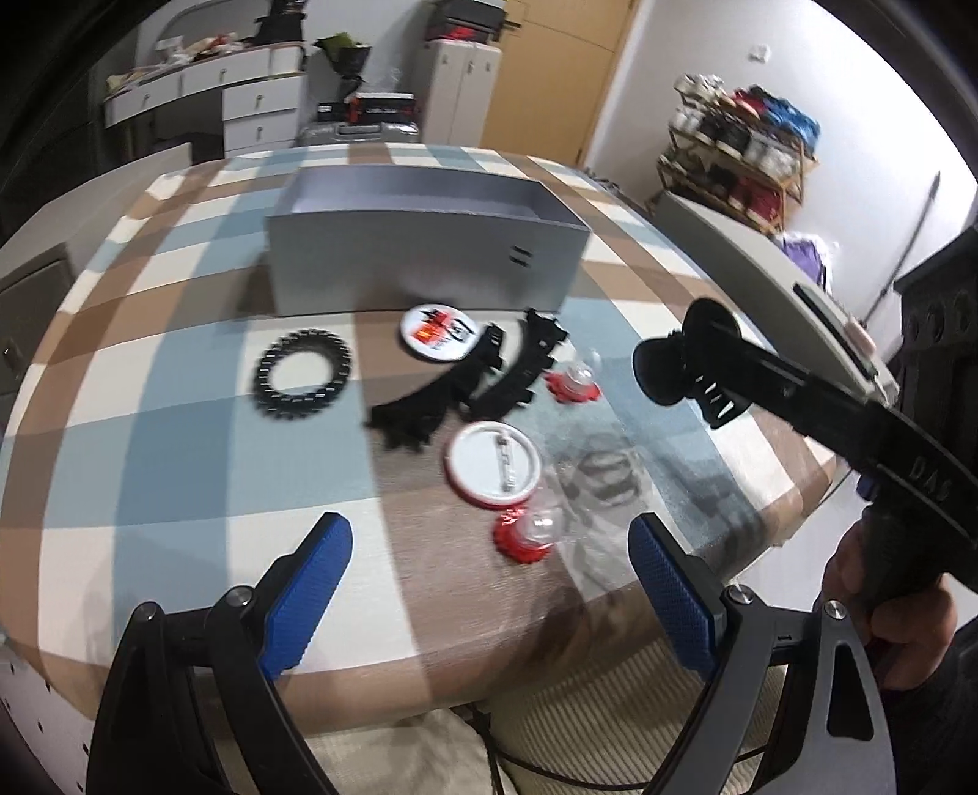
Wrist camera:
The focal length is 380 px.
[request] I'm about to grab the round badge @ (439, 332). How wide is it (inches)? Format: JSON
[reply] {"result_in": 1.6}
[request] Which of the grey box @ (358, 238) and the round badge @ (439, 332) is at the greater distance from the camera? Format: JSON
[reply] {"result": "round badge"}
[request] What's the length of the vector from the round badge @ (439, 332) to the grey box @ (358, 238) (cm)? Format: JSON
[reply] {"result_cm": 6.7}
